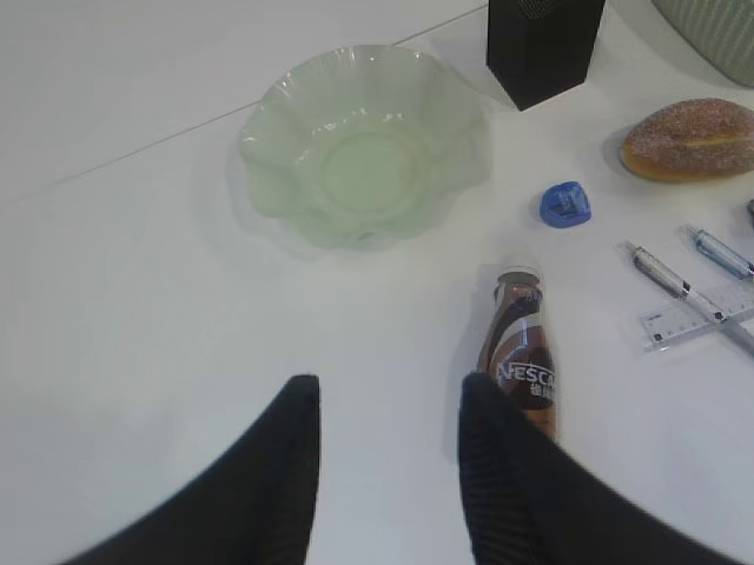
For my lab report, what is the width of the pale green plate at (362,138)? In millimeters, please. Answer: 218
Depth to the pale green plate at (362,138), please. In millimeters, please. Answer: 577
